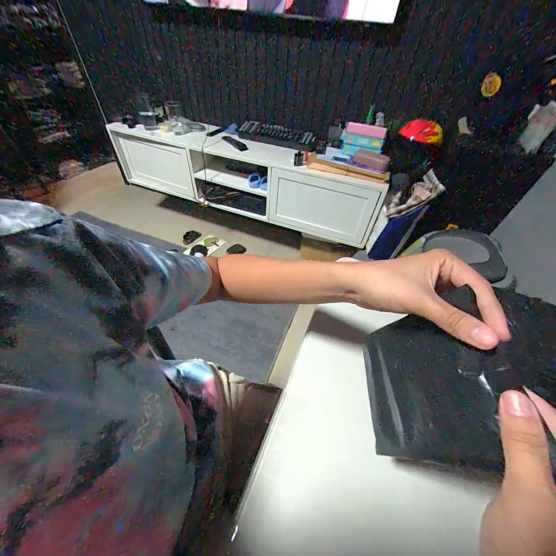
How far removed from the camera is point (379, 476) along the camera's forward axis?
30.0 centimetres

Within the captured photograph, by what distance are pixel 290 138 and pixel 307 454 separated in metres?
1.490

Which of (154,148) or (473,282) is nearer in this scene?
(473,282)

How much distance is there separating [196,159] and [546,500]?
157.4cm

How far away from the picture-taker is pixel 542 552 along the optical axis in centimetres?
12.4

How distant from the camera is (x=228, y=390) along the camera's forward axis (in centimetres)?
51.0

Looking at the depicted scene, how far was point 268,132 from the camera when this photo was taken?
1428mm

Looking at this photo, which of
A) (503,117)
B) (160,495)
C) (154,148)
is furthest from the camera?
(154,148)

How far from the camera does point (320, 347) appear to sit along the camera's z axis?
16.32 inches

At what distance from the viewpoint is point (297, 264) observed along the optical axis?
1.023 ft

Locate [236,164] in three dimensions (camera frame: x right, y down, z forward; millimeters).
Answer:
(-226, -618, 1301)

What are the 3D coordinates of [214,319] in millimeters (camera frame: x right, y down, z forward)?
(-338, 224, 1280)

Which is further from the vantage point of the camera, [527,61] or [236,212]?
[236,212]

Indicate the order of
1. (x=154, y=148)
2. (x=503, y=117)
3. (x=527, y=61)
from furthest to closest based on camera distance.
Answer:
(x=154, y=148), (x=503, y=117), (x=527, y=61)

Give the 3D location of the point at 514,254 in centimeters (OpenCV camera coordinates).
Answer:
(98.2, -9.7, 99.2)

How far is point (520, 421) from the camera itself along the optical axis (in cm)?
15.3

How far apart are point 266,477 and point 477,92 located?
4.727ft

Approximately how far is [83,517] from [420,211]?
124.8 cm

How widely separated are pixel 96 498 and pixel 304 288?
275 millimetres

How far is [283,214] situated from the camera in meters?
1.342

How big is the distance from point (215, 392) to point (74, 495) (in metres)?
0.296

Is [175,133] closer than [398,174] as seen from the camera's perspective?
No

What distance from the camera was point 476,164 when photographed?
1060 millimetres
